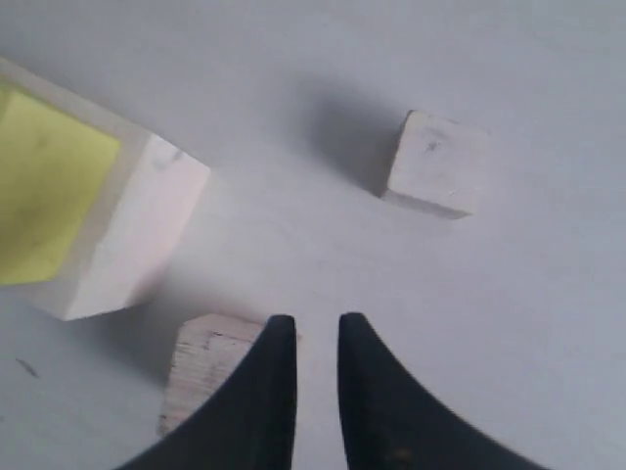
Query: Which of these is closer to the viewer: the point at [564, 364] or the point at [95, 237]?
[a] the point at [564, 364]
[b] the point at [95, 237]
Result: b
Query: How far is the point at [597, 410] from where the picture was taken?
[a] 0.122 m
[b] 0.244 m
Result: b
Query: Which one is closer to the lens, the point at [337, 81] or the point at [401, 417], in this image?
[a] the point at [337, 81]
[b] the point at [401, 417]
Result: b
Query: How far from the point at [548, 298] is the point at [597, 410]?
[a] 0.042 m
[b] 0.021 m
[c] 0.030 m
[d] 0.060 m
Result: d
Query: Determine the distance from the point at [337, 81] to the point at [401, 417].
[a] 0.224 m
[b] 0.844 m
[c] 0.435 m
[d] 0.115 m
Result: a
